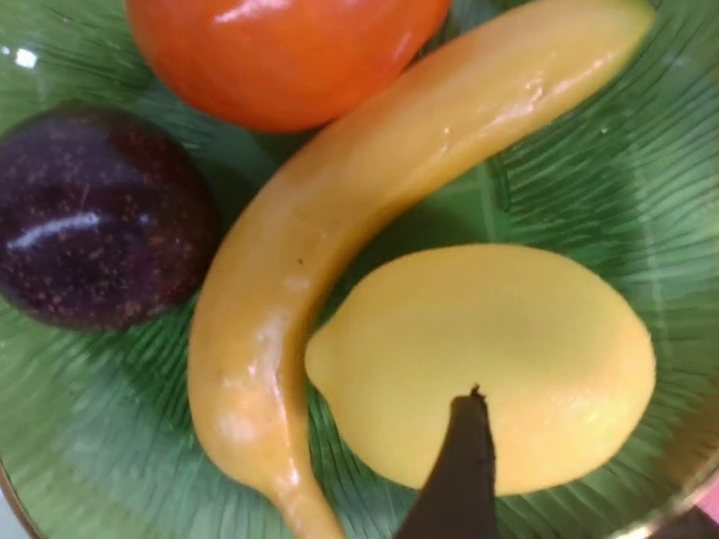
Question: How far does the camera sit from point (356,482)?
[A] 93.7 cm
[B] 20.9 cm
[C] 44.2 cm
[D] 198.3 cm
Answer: [B] 20.9 cm

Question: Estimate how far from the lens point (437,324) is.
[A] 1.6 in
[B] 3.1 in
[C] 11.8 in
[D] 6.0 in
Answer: [D] 6.0 in

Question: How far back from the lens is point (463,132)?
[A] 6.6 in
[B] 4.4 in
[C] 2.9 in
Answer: [A] 6.6 in

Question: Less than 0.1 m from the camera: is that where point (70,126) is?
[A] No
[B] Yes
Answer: [A] No

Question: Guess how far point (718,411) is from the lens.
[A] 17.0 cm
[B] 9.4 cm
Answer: [A] 17.0 cm

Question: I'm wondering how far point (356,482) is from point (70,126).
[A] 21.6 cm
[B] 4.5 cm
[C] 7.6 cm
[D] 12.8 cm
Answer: [D] 12.8 cm

